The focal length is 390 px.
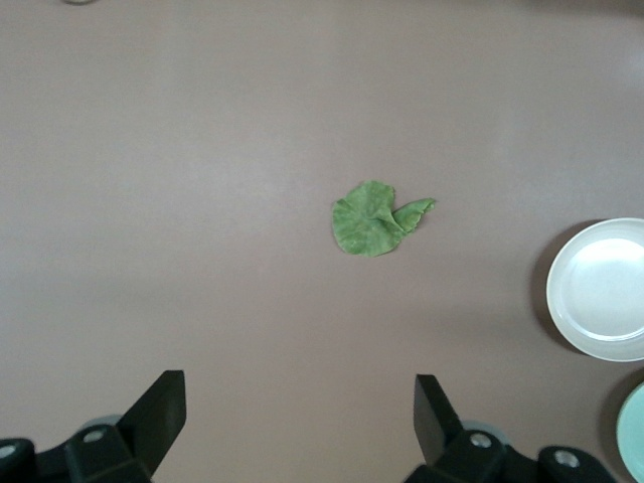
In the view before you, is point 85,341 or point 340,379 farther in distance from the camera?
point 85,341

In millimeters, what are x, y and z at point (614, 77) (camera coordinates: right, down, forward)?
(403, -234, 539)

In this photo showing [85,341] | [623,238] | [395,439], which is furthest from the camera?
[85,341]

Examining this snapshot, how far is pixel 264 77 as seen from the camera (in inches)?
23.28

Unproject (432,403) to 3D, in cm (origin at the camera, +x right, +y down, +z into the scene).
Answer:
(3.5, 5.1, 12.7)

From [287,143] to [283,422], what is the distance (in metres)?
0.438

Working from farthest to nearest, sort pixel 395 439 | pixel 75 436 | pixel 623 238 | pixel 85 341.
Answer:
1. pixel 85 341
2. pixel 395 439
3. pixel 623 238
4. pixel 75 436

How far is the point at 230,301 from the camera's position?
61.7cm

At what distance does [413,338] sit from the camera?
23.21 inches

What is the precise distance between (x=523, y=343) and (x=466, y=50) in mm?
435

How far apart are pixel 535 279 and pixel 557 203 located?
113 millimetres

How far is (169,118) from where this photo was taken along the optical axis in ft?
2.005

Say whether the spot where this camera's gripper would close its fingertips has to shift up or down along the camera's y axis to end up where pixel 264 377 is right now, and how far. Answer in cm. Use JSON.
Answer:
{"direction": "down", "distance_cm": 14.8}

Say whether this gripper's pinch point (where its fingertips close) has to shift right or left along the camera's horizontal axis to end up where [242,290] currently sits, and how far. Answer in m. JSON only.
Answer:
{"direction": "left", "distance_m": 0.121}

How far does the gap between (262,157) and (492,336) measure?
439 mm

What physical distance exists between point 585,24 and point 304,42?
39.5 cm

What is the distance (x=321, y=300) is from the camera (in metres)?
0.602

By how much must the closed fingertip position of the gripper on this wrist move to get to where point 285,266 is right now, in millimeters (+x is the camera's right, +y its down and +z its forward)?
(-51, -31, 440)

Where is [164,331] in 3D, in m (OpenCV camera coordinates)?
(-0.262, 0.140, 0.633)

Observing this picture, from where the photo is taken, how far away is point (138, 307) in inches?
25.01

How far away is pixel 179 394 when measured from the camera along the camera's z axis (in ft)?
0.480

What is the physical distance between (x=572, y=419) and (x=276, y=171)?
57.4cm

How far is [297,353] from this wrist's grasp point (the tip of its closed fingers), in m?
0.460

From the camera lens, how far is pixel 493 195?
22.24 inches

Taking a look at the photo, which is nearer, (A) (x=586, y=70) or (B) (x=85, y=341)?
(A) (x=586, y=70)

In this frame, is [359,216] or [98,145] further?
[98,145]

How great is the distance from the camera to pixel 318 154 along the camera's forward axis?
0.589 meters
